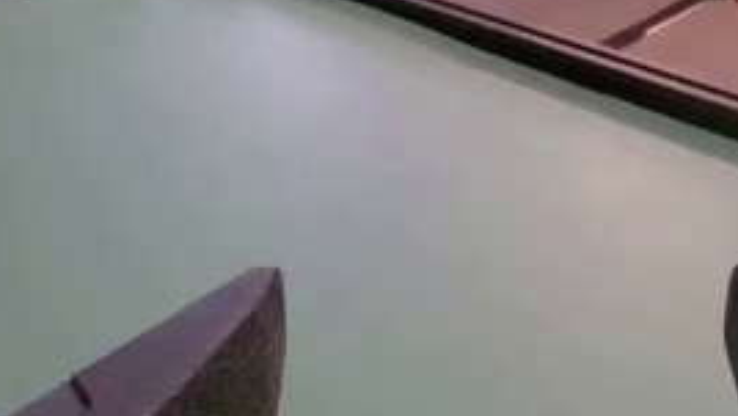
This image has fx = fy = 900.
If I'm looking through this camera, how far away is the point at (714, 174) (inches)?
Roughly 16.4 in from the viewpoint.
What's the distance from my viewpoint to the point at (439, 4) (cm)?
It's about 59.5 cm away.
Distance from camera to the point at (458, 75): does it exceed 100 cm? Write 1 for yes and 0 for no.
0
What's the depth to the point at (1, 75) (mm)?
607 mm or so.
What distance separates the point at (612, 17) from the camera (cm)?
Around 228.0 cm.
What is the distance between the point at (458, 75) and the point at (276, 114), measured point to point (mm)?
Around 108 mm.
